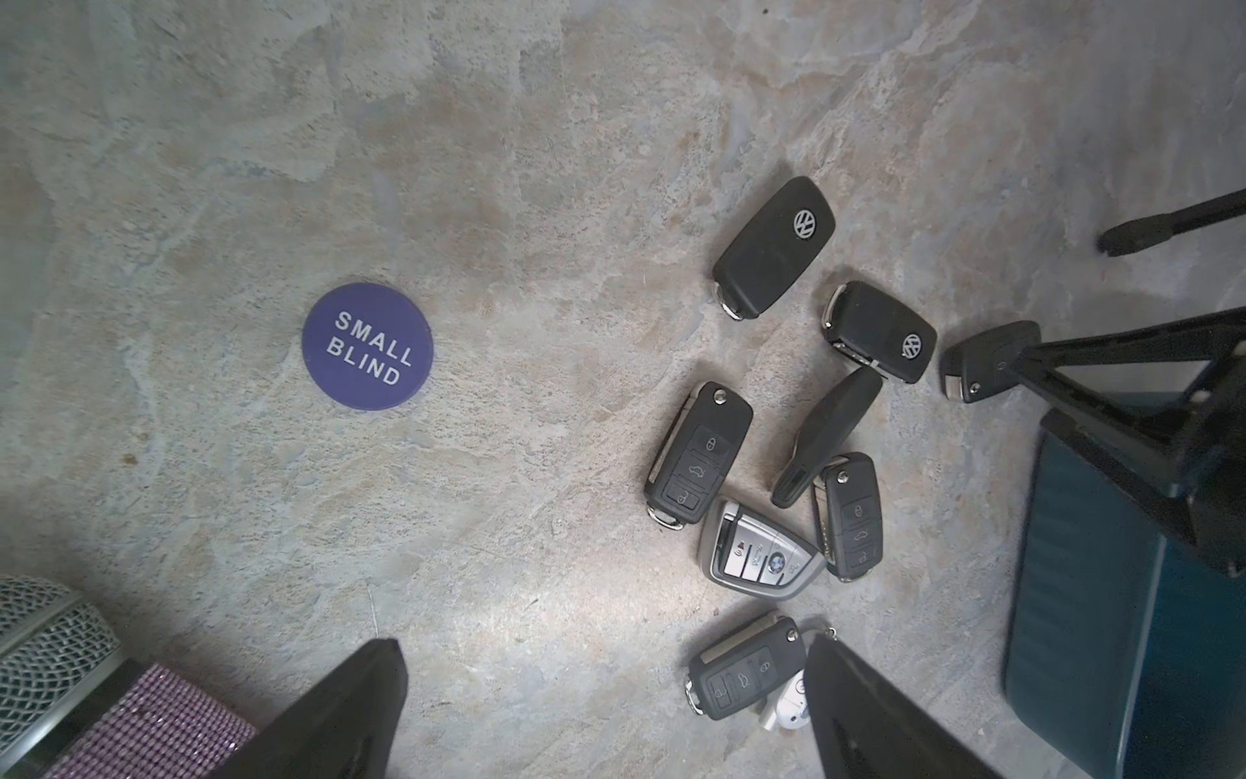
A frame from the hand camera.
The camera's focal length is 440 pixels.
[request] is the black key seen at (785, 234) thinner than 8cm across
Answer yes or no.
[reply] yes
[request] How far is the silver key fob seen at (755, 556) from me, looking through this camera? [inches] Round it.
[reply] 9in
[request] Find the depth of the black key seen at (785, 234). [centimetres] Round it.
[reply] 20cm
